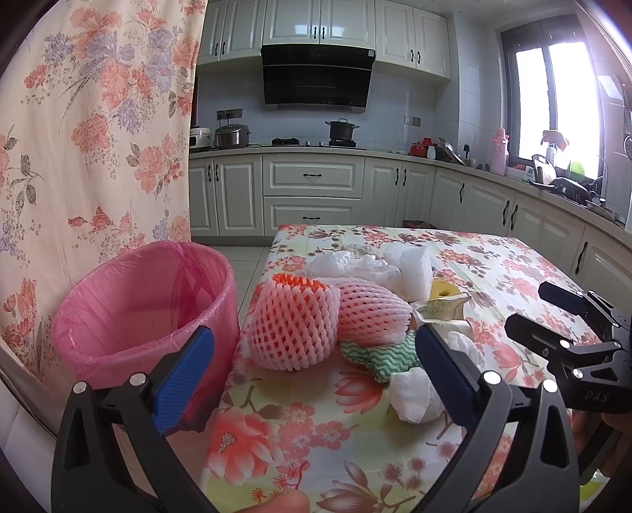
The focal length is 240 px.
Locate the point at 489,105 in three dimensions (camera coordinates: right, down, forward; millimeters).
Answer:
(1502, -1326, 1366)

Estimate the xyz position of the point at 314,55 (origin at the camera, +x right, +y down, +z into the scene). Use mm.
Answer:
(1, -1605, 1415)

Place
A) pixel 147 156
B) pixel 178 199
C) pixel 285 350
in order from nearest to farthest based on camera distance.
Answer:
pixel 285 350
pixel 147 156
pixel 178 199

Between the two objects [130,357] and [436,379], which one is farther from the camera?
[130,357]

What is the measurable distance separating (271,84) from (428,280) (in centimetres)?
206.6

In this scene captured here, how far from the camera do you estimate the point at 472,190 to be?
119.3 cm

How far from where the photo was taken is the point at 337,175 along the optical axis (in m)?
1.673

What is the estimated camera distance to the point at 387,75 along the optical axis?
1719 millimetres

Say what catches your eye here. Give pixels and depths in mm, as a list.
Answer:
- pink-lined bin [134, 304]: 306 mm

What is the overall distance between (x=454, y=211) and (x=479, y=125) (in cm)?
99.3

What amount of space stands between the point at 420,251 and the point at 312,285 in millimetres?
171

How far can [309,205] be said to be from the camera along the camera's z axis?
176.6 cm

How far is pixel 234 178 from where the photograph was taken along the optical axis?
1.660 m

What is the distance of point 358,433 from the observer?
6.57 inches

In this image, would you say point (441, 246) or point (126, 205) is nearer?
point (126, 205)

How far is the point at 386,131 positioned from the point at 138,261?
7.402 feet

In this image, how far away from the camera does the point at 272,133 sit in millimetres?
1974

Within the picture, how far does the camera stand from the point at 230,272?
25.0cm
